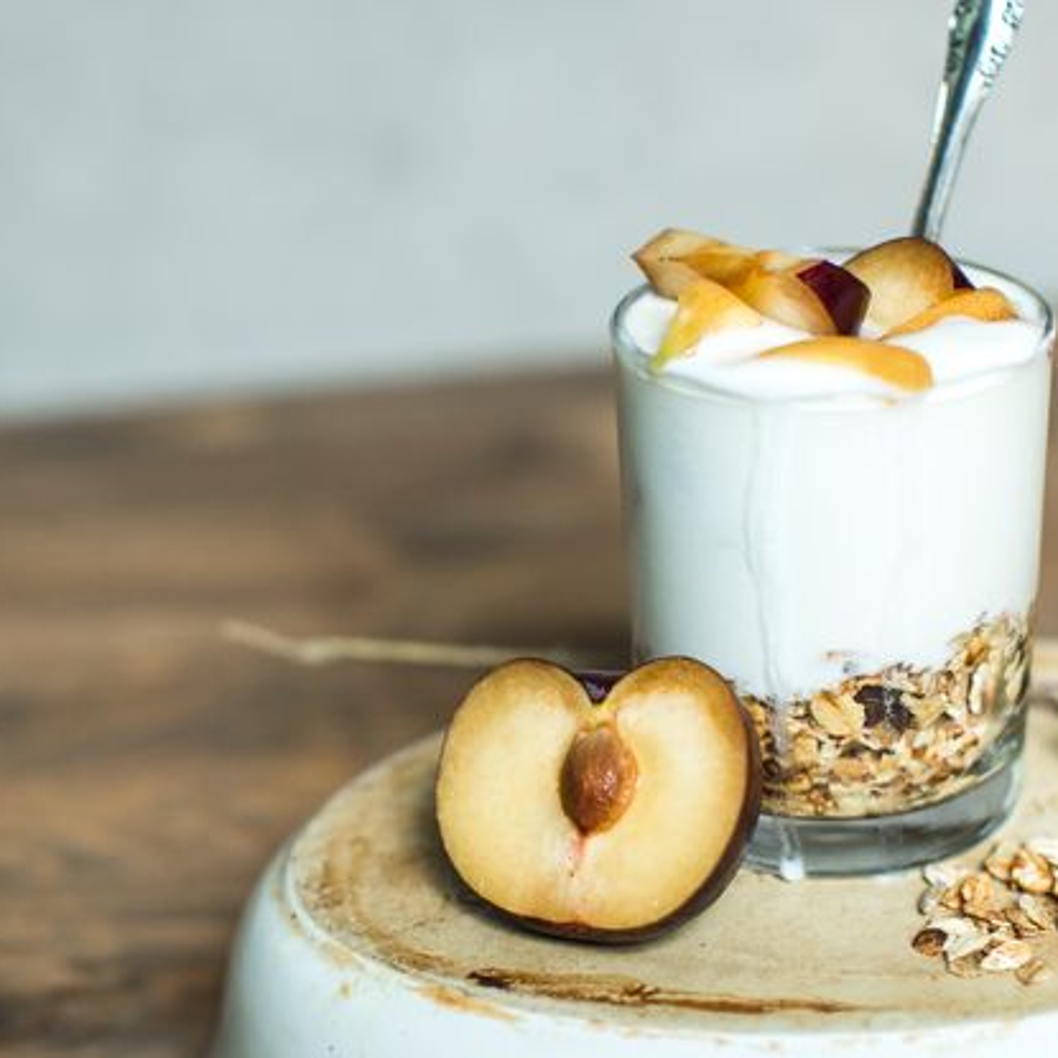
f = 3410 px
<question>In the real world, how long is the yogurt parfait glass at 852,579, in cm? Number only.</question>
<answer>9</answer>
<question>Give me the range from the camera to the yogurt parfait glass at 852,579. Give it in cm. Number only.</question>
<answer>51</answer>
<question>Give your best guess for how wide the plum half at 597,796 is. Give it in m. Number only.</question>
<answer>0.05</answer>
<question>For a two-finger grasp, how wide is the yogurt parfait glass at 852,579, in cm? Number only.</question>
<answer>6</answer>
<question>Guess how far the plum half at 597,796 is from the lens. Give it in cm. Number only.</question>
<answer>50</answer>
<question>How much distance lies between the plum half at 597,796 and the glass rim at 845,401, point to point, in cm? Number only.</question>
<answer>7</answer>
